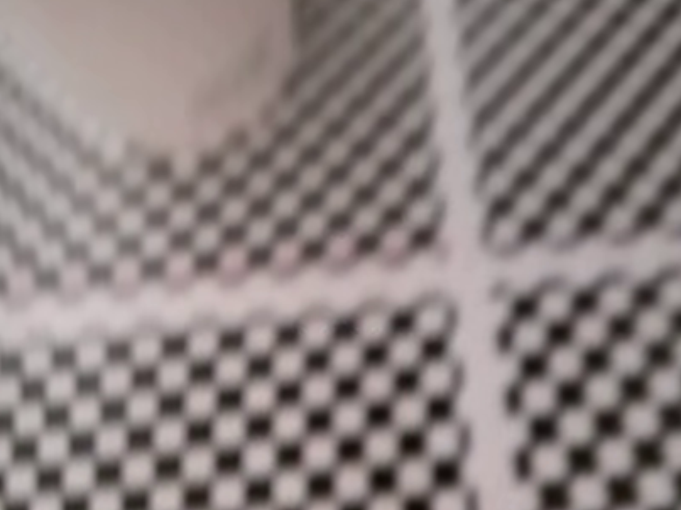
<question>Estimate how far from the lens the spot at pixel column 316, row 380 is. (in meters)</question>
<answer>0.111 m.</answer>
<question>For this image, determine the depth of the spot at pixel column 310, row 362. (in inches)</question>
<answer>4.6 in.</answer>
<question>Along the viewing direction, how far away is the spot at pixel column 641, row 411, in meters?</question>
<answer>0.099 m.</answer>
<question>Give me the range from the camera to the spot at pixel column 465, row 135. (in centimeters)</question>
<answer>12.9 cm.</answer>
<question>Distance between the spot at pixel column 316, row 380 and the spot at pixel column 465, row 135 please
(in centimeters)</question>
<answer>6.2 cm.</answer>
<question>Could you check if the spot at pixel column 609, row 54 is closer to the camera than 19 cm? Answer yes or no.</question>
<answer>Yes.</answer>
